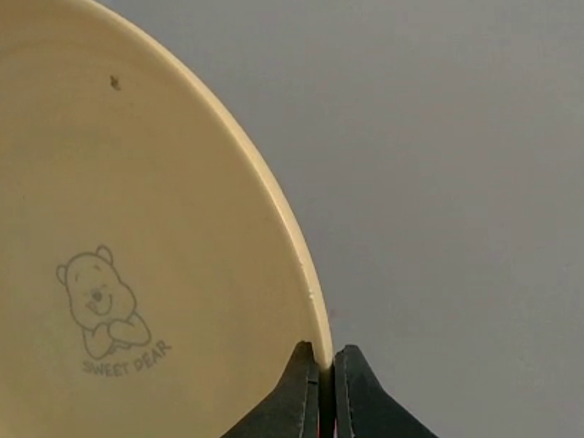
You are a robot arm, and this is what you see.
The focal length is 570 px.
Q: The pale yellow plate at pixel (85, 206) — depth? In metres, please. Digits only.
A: 0.173
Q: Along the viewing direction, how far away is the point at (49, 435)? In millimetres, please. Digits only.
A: 192
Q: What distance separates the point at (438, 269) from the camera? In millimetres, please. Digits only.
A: 331
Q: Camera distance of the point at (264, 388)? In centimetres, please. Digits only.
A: 15.6
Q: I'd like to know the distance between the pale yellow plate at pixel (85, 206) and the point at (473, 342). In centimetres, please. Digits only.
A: 24.4
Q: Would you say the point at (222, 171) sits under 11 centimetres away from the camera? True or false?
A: False.
